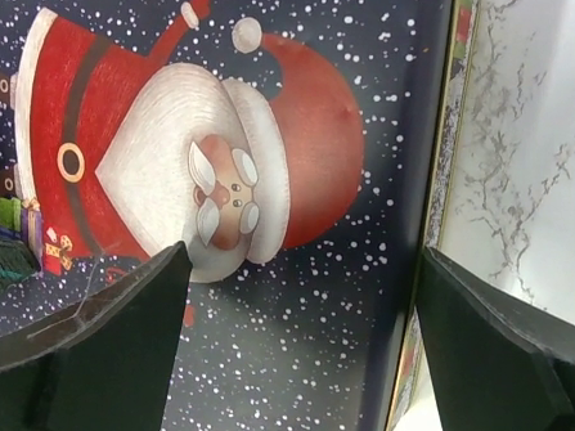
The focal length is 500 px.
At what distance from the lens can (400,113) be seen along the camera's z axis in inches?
4.74

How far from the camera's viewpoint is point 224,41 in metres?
0.14

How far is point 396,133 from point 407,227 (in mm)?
24

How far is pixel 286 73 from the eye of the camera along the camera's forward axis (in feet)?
0.43

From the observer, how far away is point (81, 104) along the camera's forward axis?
16.4 centimetres

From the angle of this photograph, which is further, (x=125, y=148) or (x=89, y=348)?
(x=125, y=148)

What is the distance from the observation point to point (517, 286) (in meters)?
0.17

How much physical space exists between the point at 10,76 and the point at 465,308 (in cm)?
16.6

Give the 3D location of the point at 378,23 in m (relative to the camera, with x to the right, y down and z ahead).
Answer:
(0.022, -0.046, 0.118)

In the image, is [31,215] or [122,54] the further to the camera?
[31,215]

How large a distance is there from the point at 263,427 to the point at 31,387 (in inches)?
4.09

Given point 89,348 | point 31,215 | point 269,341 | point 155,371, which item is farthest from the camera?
point 31,215

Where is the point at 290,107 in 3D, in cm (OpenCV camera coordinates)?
(0.1, -2.9, 13.3)

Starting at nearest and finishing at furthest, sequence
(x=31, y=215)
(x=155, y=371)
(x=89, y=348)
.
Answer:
1. (x=89, y=348)
2. (x=155, y=371)
3. (x=31, y=215)

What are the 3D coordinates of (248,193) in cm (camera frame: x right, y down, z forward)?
(-1.1, -0.6, 14.3)

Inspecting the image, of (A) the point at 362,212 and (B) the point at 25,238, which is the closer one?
(A) the point at 362,212

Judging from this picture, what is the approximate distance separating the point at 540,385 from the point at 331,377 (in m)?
0.08

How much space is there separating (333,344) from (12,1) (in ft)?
0.51

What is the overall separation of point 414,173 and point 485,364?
0.05m

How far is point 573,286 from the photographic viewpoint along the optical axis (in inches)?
6.32

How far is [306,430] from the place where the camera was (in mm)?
151

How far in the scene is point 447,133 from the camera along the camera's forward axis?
14.3cm

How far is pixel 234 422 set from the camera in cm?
16.4
